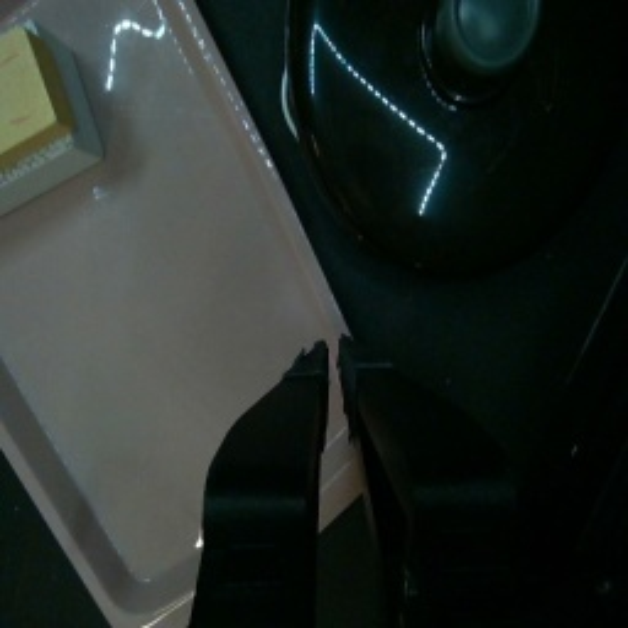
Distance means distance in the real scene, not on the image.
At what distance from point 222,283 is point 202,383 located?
1.31 inches

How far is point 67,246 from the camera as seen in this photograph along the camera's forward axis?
0.159 metres

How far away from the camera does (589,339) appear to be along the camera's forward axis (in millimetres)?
157

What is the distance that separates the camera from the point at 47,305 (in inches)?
6.35

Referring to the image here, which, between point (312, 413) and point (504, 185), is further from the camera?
point (504, 185)

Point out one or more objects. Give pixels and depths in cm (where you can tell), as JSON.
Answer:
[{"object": "small pale yellow block", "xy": [42, 116], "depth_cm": 12.2}, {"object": "black pot lid", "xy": [467, 126]}]

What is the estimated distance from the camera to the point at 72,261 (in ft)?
0.522

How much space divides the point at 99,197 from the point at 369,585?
170 mm

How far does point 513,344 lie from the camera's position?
0.520 ft

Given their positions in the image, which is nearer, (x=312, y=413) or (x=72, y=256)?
(x=312, y=413)

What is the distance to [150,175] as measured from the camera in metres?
0.155

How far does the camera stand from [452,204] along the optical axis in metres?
0.130

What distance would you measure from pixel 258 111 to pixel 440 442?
0.118 metres

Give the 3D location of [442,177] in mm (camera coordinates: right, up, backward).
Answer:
(43, 34, -129)

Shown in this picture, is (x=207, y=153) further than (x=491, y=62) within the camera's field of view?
Yes

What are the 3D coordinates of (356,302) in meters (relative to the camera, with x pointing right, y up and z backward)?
(0.017, 0.003, -0.158)

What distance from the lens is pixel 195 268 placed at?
0.158 m

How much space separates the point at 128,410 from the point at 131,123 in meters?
0.089
